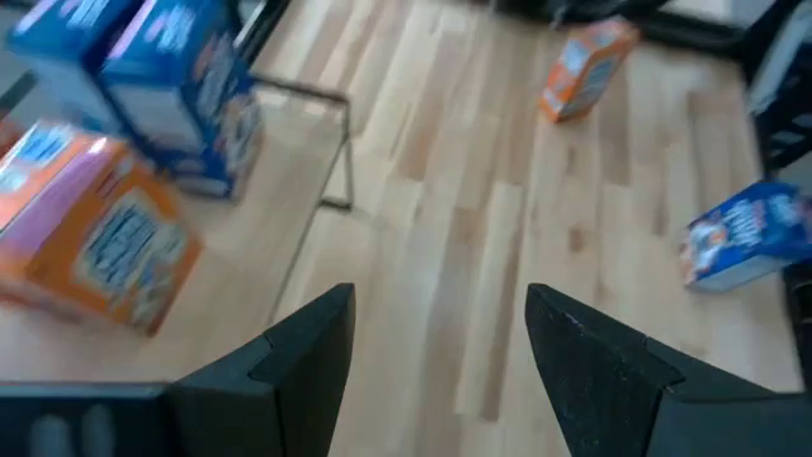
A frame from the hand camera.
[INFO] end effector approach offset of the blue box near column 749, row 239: 10.9 inches
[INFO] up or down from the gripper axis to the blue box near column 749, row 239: down
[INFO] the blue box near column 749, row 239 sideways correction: 12.7 inches right
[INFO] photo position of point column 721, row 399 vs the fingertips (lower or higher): lower
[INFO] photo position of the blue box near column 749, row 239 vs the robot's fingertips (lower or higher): higher
